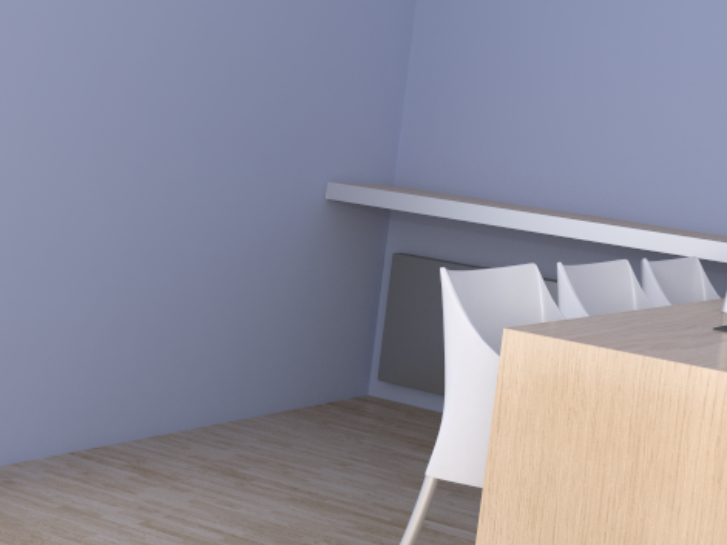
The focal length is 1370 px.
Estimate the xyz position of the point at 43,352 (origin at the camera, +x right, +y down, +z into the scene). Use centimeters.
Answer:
(-90, 23, 397)

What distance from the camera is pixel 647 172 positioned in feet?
15.8

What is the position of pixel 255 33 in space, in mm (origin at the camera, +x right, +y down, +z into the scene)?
(-351, -784, 4528)

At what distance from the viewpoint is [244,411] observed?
189 inches

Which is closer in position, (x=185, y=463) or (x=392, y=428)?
(x=185, y=463)

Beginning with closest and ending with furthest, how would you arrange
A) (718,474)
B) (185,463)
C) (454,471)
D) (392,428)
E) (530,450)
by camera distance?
1. (718,474)
2. (530,450)
3. (454,471)
4. (185,463)
5. (392,428)

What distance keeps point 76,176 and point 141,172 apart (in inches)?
10.4

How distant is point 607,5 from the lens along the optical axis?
489 centimetres

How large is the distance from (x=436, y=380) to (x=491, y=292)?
2179mm

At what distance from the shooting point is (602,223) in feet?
14.7

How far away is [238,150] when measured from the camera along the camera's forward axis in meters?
4.55

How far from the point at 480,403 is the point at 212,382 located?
6.66ft

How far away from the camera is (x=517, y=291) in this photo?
123 inches

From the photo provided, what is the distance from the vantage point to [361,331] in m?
5.37

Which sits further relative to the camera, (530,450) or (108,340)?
(108,340)

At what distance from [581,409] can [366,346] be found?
2.99 metres

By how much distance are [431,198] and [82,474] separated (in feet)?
5.14

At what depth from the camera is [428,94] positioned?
17.4ft

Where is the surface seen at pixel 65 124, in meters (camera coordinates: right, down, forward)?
(-0.82, -0.41, 3.90)

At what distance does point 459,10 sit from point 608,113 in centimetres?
75

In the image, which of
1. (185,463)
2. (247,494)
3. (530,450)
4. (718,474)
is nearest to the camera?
(718,474)

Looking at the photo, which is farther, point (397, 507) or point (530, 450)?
point (397, 507)

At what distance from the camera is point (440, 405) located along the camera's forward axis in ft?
17.4
